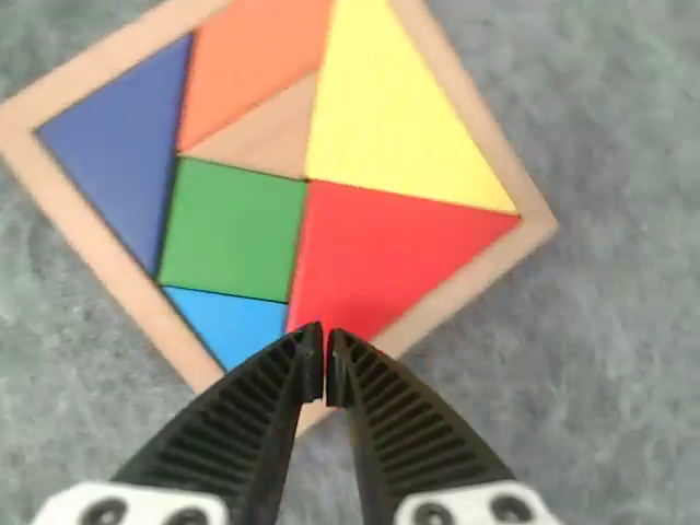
(1) Calculate the distance from the yellow triangle at (383, 119) to the square wooden tray at (535, 225). I need it in centimeters. No need to be exact. Number only.
Solution: 6
(2) How far does the square wooden tray at (535, 225) lie from the point of view of this shot? I need it in centimeters. No need to be exact. Number only.
Solution: 16
(3) Does the surface at (155, 321) appear deeper in the image than the surface at (615, 341)? (yes/no)
Solution: no
(4) Please compare the surface at (564, 302) and the surface at (140, 351) and say which is nearer to the camera.
Solution: surface at (140, 351)
(5) Length of the straight line joining the surface at (230, 397) and the surface at (155, 321)? I need it in centimeters. No need to be exact. Number only.
Solution: 5
